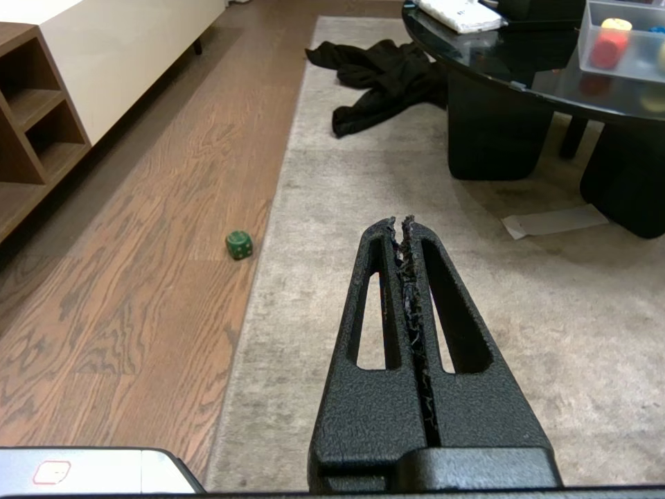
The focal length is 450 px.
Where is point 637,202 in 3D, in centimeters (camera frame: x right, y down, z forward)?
(70.1, -11.0, 101.5)

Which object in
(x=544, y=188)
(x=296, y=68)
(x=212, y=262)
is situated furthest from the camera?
(x=296, y=68)

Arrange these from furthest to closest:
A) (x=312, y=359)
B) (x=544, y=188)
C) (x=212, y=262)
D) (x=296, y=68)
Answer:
(x=296, y=68) > (x=544, y=188) > (x=212, y=262) > (x=312, y=359)

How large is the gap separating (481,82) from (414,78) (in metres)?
0.827

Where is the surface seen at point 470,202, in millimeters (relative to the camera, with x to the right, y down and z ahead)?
(353, -123, 1164)

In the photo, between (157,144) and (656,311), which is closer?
(656,311)

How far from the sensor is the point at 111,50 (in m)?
1.230

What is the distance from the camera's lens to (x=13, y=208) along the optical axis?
3.196 feet

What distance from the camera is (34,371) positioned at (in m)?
0.843

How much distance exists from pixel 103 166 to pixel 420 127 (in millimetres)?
942

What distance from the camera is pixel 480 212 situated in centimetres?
113.5

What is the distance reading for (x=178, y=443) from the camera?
0.739m

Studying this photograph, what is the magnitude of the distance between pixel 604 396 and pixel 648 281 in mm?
338

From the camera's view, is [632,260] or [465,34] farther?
[632,260]

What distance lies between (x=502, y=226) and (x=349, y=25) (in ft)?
4.908

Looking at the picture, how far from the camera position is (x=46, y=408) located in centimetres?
79.0

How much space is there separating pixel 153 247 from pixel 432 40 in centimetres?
74.9

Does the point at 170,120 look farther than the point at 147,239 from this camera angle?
Yes

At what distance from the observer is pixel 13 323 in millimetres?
921

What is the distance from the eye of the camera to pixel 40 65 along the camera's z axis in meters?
1.018

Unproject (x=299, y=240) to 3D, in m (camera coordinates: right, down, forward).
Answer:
(-0.078, -0.021, 1.074)

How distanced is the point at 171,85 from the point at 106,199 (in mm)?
681

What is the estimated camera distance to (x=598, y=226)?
108.3 centimetres
